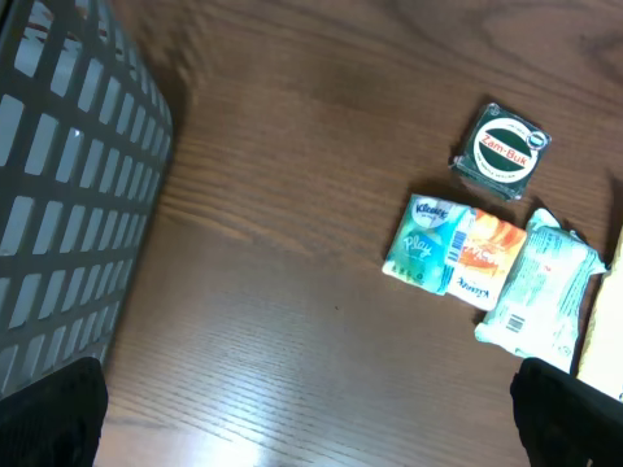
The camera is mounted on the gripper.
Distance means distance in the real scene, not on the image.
Q1. What's the length of the vector from the spot at (613, 376) to the spot at (140, 33)?
A1. 51.5 centimeters

Q2. Estimate how far from the lens the spot at (343, 280) is.
A2. 38.2 centimeters

Q3. Give the depth of the spot at (399, 402) relative to the camera.
A3. 37.7 centimeters

Q4. Could you estimate how far the spot at (611, 49) is from the camera?
A4. 39.1 centimeters

